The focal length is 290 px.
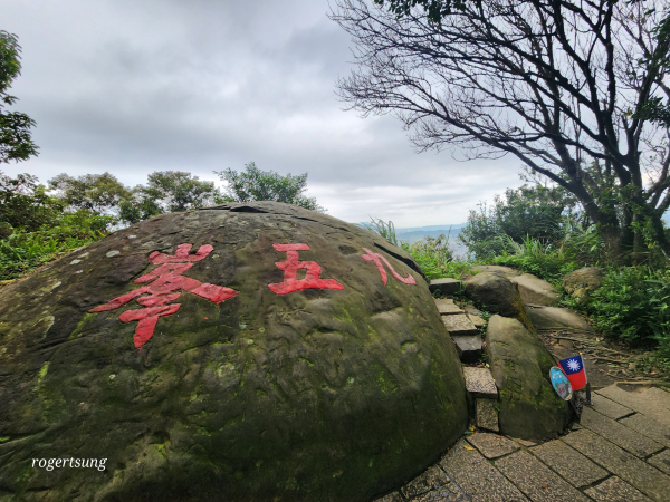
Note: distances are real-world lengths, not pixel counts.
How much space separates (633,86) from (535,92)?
162 cm

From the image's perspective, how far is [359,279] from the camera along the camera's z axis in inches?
91.8

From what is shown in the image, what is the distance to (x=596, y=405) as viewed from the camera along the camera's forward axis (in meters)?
2.38

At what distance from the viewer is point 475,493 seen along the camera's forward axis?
1467mm

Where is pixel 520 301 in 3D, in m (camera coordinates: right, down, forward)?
(2.34, 0.64, 3.59)

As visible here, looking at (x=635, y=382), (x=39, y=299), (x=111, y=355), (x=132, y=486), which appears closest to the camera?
(x=132, y=486)

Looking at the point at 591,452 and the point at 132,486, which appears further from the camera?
the point at 591,452

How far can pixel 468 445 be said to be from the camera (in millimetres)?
1823

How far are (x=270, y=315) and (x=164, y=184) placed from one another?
16.7 m

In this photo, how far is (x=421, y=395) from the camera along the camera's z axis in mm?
1810

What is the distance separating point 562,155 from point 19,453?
9.30m

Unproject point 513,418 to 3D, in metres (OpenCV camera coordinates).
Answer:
(1.22, 1.15, 1.95)

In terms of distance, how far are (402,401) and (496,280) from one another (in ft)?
8.27

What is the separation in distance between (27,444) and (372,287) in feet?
6.67

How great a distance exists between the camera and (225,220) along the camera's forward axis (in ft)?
8.41

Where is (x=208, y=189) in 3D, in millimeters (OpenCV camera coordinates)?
(-7139, -3491, 16062)

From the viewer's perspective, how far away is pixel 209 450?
4.33ft

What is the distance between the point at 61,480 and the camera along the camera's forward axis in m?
1.17

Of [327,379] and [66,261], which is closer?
[327,379]

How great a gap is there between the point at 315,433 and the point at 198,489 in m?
0.56

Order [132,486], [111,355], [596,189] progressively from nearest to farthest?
[132,486]
[111,355]
[596,189]

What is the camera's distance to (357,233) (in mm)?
3266

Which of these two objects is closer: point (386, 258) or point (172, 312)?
point (172, 312)
